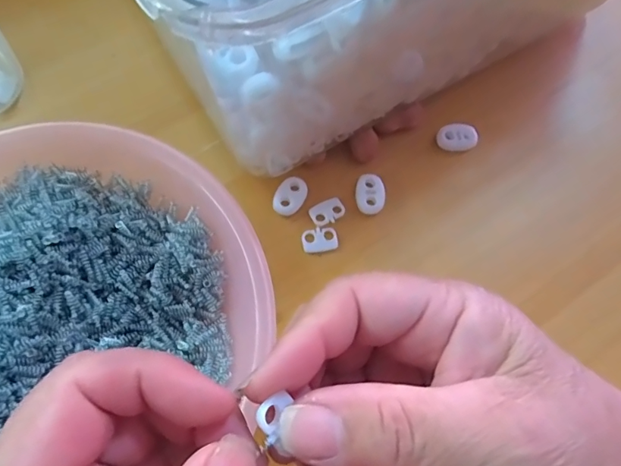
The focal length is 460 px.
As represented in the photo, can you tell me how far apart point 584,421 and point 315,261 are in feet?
0.451

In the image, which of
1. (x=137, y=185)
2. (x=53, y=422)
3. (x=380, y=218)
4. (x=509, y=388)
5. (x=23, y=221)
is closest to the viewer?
(x=53, y=422)

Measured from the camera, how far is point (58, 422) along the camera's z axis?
0.101m

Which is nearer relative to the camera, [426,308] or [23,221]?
[426,308]

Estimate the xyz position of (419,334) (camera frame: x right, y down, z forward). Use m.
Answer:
(0.032, 0.030, 0.135)

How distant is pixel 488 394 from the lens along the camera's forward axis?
0.123 metres

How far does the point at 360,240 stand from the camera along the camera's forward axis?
243 millimetres

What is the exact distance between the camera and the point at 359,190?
0.806 feet

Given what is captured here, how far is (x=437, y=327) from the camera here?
0.134 meters

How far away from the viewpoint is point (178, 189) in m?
0.217

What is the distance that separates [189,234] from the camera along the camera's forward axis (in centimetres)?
21.3

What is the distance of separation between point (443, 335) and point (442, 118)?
16.4 centimetres

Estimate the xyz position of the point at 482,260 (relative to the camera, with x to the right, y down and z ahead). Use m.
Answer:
(0.098, 0.016, 0.266)

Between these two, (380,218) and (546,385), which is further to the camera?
(380,218)

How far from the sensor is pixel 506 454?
11.4 centimetres

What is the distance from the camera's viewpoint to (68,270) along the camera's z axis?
19.6 centimetres

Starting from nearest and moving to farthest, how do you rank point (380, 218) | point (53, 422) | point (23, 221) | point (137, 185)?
1. point (53, 422)
2. point (23, 221)
3. point (137, 185)
4. point (380, 218)

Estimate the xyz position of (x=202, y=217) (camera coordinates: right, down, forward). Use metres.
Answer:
(-0.052, -0.007, 0.215)

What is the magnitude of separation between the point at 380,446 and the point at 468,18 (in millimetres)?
171

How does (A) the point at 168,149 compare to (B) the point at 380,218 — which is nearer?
(A) the point at 168,149

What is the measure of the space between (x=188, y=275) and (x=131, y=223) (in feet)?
0.122

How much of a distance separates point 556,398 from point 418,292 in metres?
0.044
